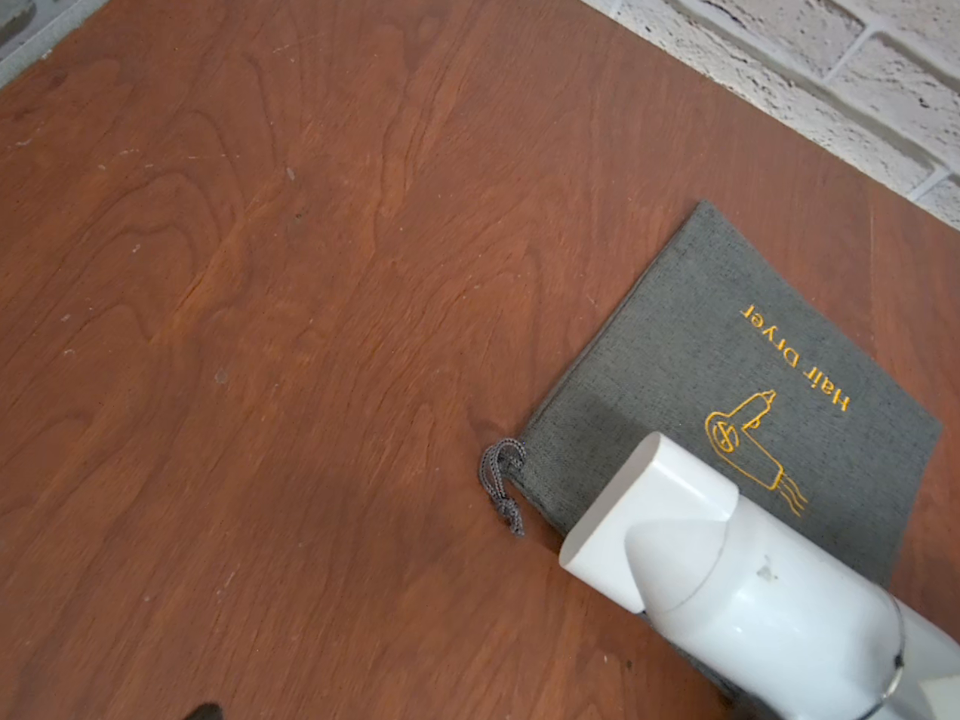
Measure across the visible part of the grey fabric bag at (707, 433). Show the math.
Actual span ≈ 20.9 cm
Edges: (595, 337), (885, 584)
Span in the image = √((885 − 595)² + (584 − 337)²) = 381 px
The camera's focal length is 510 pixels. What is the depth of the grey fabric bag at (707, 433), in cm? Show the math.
Depth = focal length × actual span ÷ span in the image = 510 × 20.9 ÷ 381 = 28.0 cm
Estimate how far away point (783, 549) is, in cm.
19.6
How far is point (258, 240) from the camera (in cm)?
25.8
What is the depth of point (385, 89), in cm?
31.9
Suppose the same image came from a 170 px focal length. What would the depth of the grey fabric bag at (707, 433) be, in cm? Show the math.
Depth = focal length × actual span ÷ span in the image = 170 × 20.9 ÷ 381 = 9.3 cm
